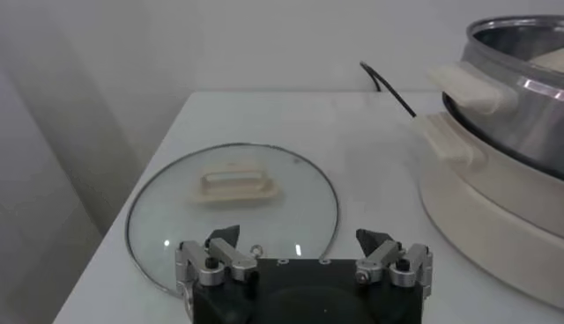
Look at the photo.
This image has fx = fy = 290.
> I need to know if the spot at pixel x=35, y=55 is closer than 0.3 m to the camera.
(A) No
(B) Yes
(A)
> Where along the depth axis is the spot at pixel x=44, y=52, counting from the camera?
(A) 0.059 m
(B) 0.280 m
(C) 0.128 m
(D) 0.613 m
(D)
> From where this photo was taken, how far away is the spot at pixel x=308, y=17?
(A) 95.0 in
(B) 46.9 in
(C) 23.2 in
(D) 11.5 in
(C)
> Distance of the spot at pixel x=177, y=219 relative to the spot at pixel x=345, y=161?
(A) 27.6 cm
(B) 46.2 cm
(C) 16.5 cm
(A)
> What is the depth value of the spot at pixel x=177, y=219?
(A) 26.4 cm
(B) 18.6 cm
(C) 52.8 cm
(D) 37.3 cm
(D)
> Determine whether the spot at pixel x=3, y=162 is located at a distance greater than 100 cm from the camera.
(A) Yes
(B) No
(B)
